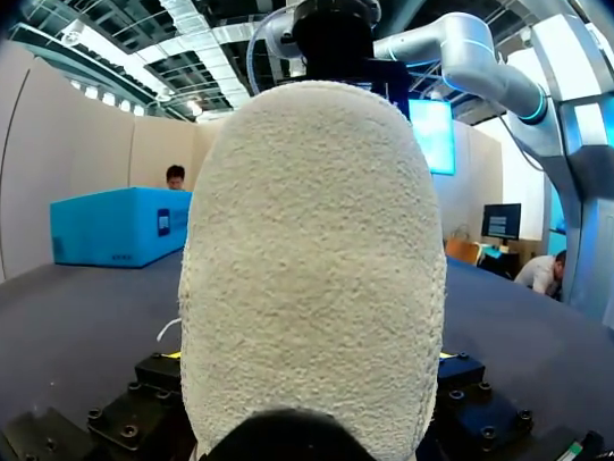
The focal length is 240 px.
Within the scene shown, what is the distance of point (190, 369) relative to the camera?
0.136 feet

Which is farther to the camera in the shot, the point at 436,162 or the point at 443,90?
the point at 443,90

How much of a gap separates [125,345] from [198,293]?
168 mm

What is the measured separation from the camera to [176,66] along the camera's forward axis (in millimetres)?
3765

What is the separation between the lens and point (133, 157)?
1.89 m

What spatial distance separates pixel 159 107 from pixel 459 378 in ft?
21.70

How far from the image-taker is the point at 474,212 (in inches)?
84.98

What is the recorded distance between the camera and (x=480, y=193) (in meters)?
2.16

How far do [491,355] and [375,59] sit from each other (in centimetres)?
27.6

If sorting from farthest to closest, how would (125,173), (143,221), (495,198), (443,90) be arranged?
1. (443,90)
2. (495,198)
3. (125,173)
4. (143,221)

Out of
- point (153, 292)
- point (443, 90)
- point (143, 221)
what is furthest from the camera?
point (443, 90)

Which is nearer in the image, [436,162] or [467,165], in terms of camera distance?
[436,162]

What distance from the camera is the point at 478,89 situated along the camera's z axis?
0.33 metres

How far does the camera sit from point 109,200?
31.9 cm

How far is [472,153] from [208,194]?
9.470ft

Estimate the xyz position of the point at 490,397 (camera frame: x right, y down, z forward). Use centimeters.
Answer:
(5.9, 5.1, 4.5)

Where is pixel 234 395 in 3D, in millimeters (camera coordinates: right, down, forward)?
(-14, 31, 37)

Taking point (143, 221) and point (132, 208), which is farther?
point (143, 221)

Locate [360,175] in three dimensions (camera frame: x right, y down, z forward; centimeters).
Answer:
(1.0, -1.1, 4.5)

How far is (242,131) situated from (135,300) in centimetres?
27.2

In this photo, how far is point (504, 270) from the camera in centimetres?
173.2

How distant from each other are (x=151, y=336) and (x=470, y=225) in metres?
2.75

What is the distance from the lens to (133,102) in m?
3.98
